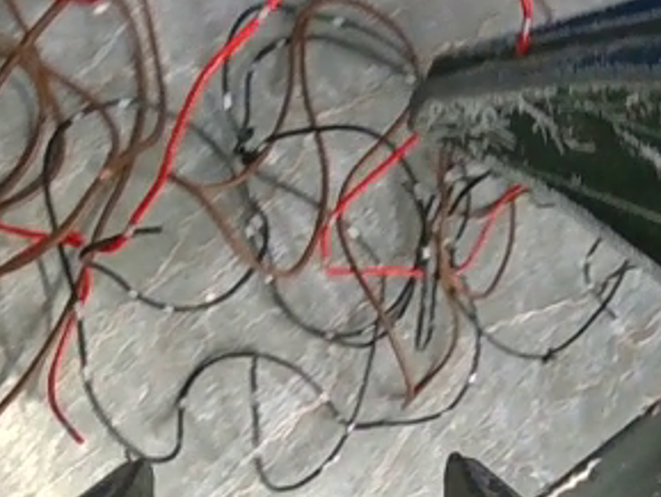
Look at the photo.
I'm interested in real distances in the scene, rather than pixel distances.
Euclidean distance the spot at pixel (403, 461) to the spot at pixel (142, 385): 0.100 metres.
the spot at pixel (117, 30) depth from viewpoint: 0.208 metres.
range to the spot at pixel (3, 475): 0.196 metres.
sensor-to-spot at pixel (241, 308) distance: 0.235 metres.
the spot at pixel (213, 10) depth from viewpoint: 0.224 metres.
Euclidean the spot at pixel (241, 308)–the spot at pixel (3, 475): 0.073 metres.
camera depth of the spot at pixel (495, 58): 0.175 metres.
